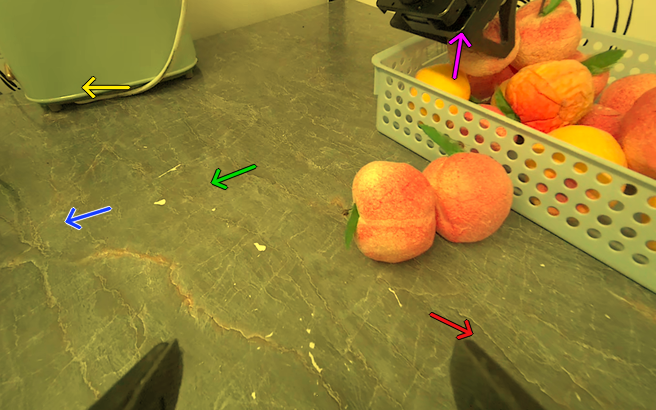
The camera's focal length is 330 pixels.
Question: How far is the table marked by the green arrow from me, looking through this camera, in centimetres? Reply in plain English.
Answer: The camera is 33.4 centimeters from the table marked by the green arrow.

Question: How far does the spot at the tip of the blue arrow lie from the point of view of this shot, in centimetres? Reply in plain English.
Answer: Roughly 30.0 centimeters from the viewpoint.

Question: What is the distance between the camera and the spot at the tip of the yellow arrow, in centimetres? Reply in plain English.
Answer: Roughly 41.1 centimeters from the viewpoint.

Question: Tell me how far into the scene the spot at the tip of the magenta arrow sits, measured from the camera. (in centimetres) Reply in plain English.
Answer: Roughly 25.1 centimeters from the viewpoint.

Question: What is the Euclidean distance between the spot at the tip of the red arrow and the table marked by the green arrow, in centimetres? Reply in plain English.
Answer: I get 26.0 centimeters.

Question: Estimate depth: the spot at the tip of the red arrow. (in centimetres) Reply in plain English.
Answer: About 23.8 centimeters from the camera.

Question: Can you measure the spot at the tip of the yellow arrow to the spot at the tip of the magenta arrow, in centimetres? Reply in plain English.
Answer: Somewhere around 46.1 centimeters.

